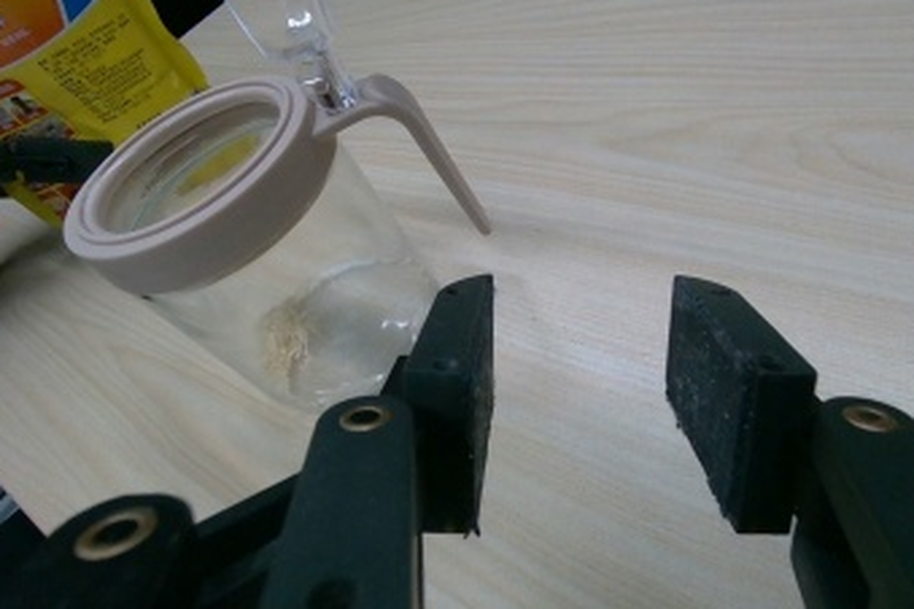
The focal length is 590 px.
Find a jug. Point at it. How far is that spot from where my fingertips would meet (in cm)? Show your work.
Where the fingertips would meet: pixel (579, 319), depth ≈ 11.2 cm
Jug: pixel (230, 222), depth ≈ 14.9 cm
Forward = object depth - fingertip depth = 14.9 - 11.2 = 3.7 cm
Right of the fingertips ≈ -8.6 cm
Down from the fingertips ≈ -2.3 cm
Total distance = √(forward² + right² + down²) = √(3.7² + (-8.6)² + (-2.3)²) = 9.6 cm
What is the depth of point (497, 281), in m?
0.230
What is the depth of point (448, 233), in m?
0.257
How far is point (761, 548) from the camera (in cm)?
14.6
